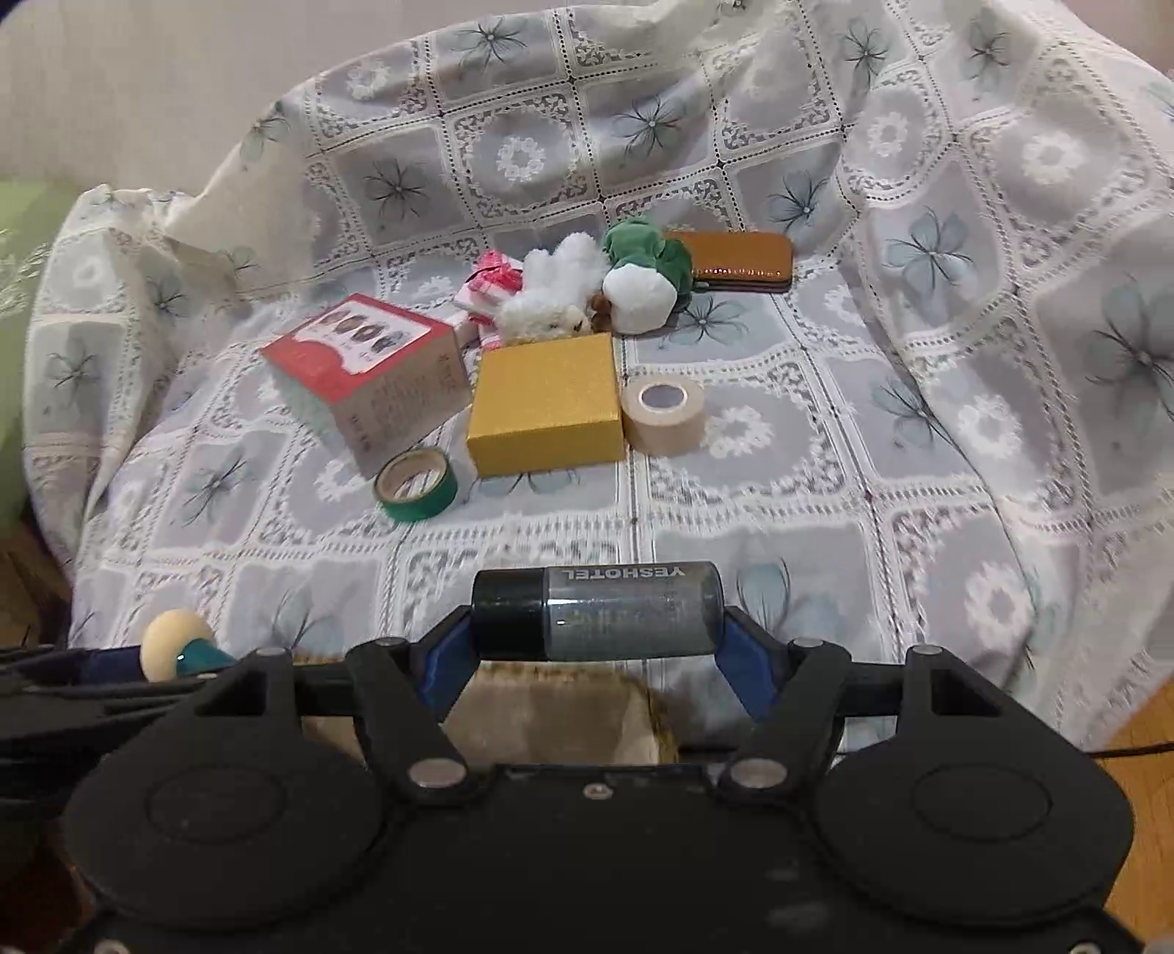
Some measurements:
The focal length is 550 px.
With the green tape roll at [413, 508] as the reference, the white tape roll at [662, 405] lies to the right in the picture.
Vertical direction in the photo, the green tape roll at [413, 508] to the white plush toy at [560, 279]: up.
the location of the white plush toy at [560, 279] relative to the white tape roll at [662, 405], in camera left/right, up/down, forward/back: 0.063 metres to the left, 0.096 metres up and 0.053 metres forward
